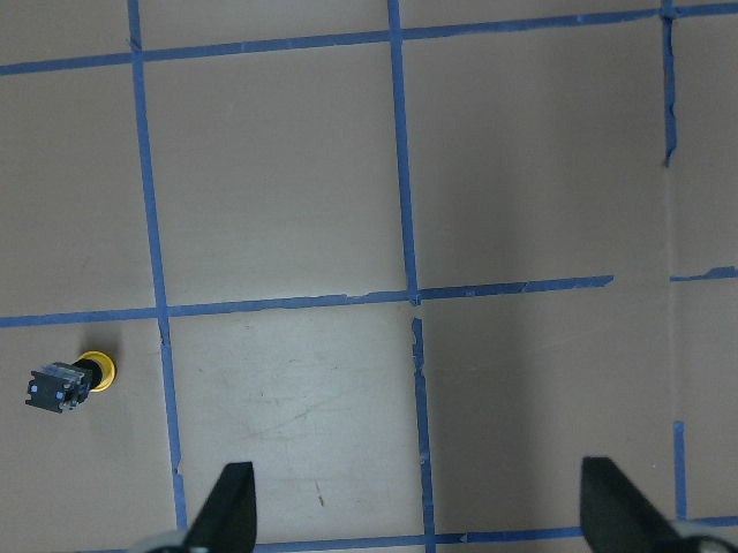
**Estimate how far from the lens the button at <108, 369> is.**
~511 mm.

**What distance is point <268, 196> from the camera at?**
~502 mm.

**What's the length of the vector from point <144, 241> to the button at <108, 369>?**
~127 mm.

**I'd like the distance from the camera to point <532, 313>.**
~503 mm.

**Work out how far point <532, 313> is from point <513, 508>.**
~191 mm.

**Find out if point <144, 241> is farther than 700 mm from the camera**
Nope.

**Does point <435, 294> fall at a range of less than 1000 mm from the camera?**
Yep.

